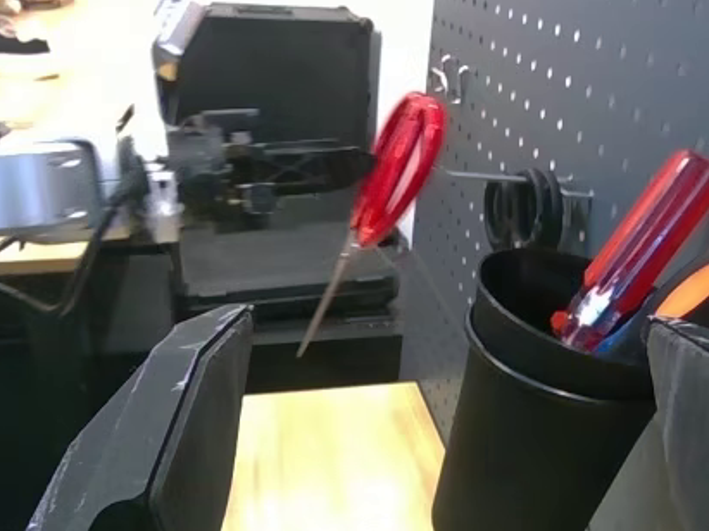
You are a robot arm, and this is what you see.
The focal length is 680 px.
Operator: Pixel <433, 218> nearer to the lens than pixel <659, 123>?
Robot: No.
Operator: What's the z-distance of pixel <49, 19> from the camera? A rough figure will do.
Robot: About 181 cm.
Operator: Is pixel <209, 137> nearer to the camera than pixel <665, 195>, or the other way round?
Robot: Pixel <665, 195>.
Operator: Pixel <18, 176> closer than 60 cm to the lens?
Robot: Yes.
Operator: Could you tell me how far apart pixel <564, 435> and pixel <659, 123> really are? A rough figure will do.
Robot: About 16 cm.
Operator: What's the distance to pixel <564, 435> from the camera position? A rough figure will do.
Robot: About 22 cm.
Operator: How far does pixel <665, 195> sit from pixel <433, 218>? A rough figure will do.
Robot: About 40 cm.
